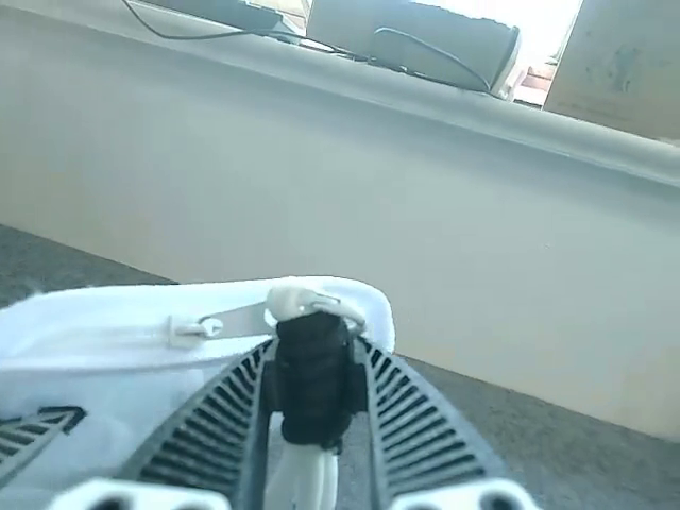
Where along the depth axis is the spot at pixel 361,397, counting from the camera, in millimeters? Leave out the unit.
119
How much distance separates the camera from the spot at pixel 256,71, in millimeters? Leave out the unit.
445
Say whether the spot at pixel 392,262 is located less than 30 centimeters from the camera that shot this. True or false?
false
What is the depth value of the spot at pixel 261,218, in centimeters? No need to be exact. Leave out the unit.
49
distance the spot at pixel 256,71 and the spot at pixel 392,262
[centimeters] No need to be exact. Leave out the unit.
22
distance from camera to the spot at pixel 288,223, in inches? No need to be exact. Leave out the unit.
19
